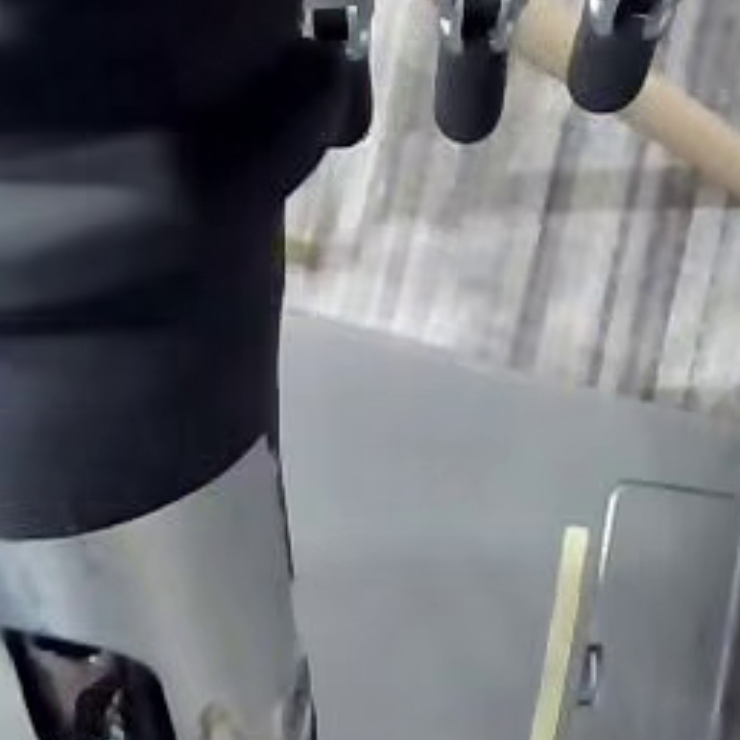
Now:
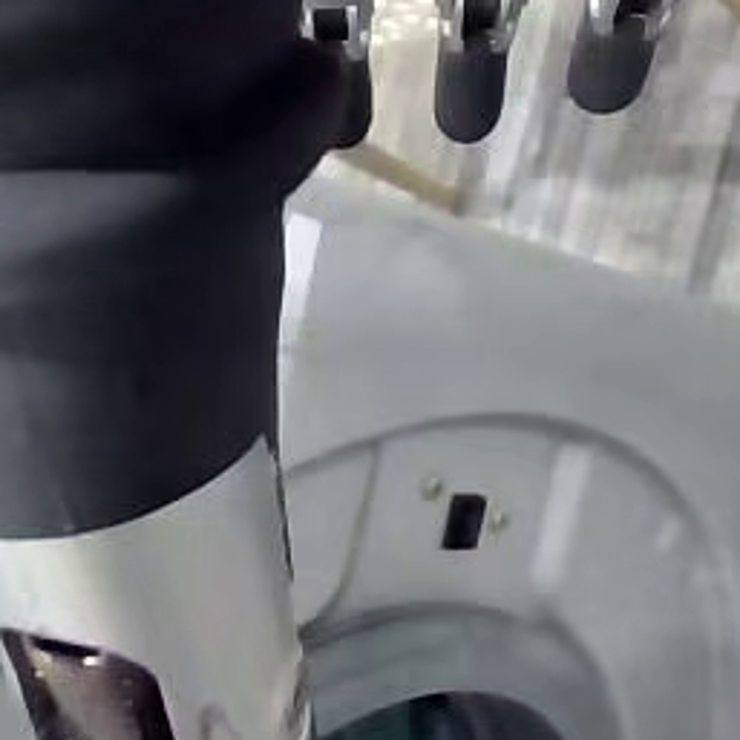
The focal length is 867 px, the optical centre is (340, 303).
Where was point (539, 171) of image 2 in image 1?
[384, 216]
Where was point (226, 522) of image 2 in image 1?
on the gripper
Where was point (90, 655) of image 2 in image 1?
on the gripper
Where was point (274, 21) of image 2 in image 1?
on the gripper
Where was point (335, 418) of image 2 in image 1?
out of view
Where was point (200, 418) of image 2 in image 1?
on the gripper
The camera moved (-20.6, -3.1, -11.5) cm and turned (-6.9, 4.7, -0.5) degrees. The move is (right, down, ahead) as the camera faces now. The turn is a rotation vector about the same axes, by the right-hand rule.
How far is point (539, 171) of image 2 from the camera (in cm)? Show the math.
In image 1: (384, 216)
Lens distortion: small
With the camera's turn undone = (384, 216) rotated by (6.9, -4.7, 0.5) degrees = (314, 109)
Shift in x = 314 - 539 = -225 px
Pixels from centre = 314 - 340 = -26 px
Depth = (focal length × move right - pixels from centre × move ahead) / shift = (867 × (-20.6) - (-26) × (-11.5)) / (-225) = (-17860.2 - 299) / (-225) = -18159.2 / (-225) = 80.7 cm
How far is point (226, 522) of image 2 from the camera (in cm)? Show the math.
In image 1: it moves with the camera, so can't triangulate
Depth ≈ 5.8 cm
